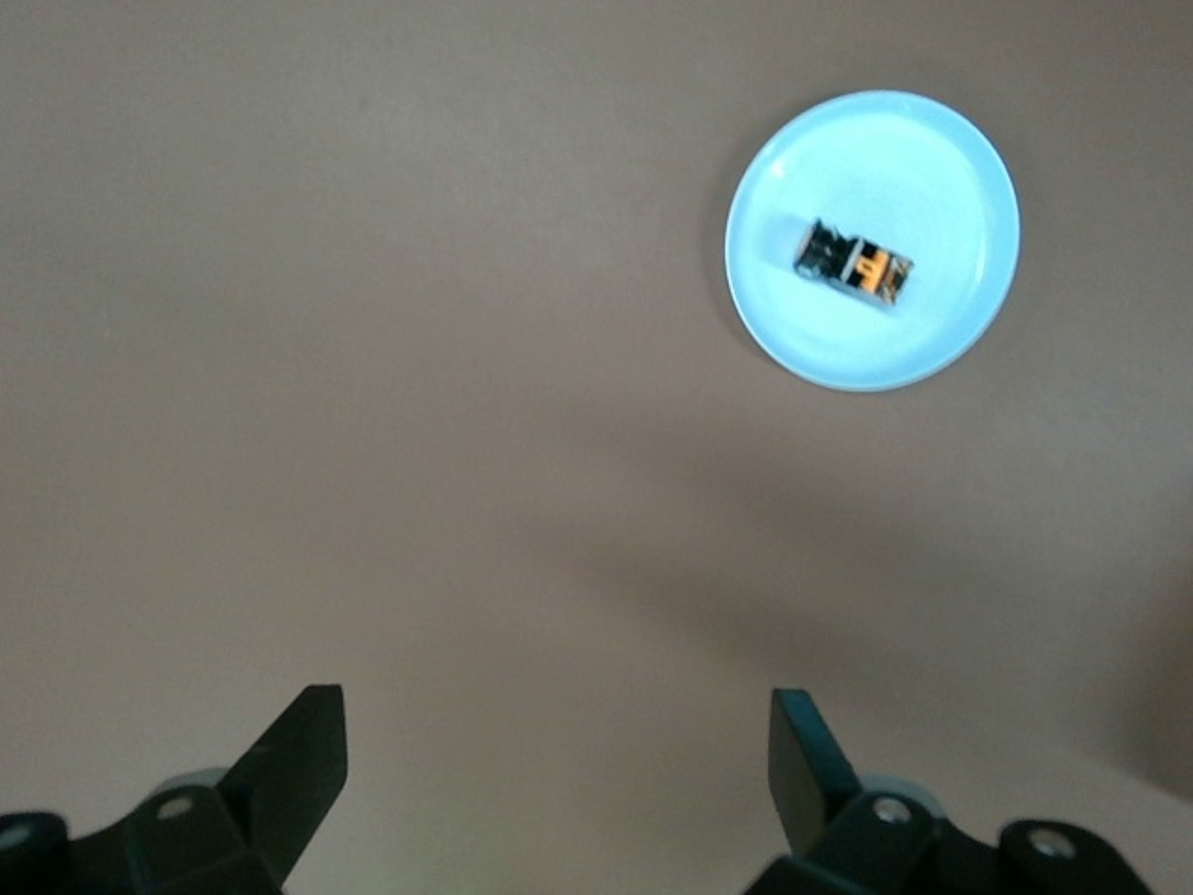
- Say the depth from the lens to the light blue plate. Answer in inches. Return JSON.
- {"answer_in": 18.4}
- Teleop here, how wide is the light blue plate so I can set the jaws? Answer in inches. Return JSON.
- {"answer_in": 7.3}
